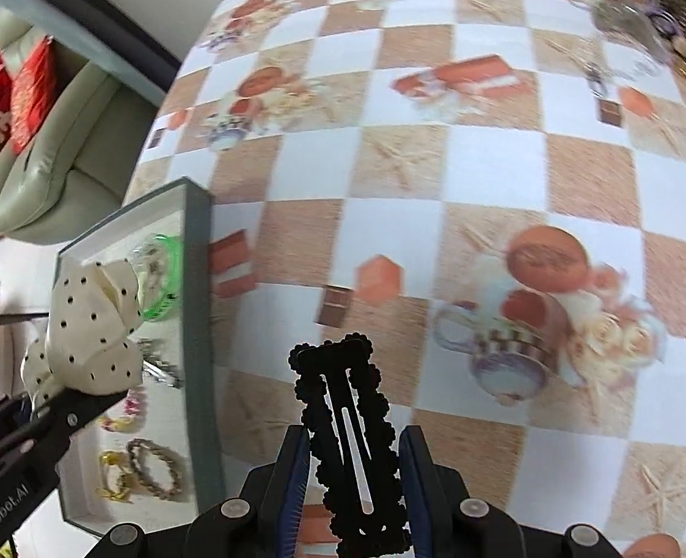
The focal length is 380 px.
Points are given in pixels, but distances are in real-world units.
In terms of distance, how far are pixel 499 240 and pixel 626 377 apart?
0.11 metres

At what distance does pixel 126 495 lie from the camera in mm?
256

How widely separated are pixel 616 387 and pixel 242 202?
29.3 cm

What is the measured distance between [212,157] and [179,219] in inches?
2.53

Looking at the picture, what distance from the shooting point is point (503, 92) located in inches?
9.43

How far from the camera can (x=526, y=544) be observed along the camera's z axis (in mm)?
56

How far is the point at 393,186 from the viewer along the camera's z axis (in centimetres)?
24.9

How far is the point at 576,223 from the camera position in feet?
0.65

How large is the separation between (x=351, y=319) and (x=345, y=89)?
195mm

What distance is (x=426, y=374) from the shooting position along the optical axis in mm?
208

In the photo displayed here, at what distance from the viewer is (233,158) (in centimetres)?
31.3

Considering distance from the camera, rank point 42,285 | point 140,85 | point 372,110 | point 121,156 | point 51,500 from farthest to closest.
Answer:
point 42,285 > point 51,500 > point 121,156 > point 140,85 > point 372,110

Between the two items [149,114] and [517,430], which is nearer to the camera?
[517,430]

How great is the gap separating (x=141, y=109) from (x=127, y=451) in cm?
114.3

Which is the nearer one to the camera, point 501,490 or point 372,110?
point 501,490

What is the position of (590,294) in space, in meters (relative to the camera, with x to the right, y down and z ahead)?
(0.144, 0.003, 0.186)

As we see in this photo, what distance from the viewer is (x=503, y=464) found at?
17.7cm

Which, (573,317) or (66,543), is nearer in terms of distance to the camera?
(573,317)

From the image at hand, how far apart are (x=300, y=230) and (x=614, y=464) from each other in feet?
0.83

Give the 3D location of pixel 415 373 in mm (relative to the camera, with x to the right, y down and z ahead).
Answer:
(42, 54, 210)

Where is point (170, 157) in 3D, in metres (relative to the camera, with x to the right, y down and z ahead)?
(-0.178, -0.132, 0.351)

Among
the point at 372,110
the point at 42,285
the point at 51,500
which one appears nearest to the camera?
the point at 372,110

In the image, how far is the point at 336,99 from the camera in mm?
290
